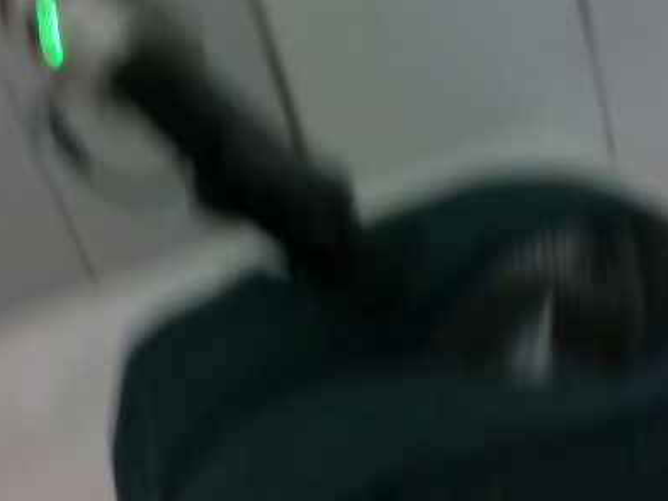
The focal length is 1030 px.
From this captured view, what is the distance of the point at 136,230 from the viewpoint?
4.816 feet

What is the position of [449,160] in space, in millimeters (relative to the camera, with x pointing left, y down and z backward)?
(-110, -86, -972)

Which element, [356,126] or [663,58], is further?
[356,126]

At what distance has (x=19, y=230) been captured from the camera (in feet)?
4.685

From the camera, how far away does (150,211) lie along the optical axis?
145.6 centimetres

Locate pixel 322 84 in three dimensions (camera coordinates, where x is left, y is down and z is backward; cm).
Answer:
(1.4, -19.3, -118.3)

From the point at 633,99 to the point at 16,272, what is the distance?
3.330ft

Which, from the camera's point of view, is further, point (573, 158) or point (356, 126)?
point (356, 126)

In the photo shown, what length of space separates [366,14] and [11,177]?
2.040 feet

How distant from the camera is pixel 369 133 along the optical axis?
111.9cm

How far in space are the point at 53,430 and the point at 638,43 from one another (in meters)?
0.447

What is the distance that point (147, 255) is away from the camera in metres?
1.491

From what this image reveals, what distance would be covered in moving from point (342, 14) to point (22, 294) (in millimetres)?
689

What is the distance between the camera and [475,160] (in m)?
0.921

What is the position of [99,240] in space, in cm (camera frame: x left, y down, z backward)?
(33.3, -1.5, -146.3)

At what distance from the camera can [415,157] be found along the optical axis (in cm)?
103.7

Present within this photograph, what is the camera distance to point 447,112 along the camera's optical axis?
3.082 ft

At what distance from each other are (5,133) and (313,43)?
47.0 centimetres

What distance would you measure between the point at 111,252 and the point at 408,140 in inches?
23.66

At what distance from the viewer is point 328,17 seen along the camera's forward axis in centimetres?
108.7
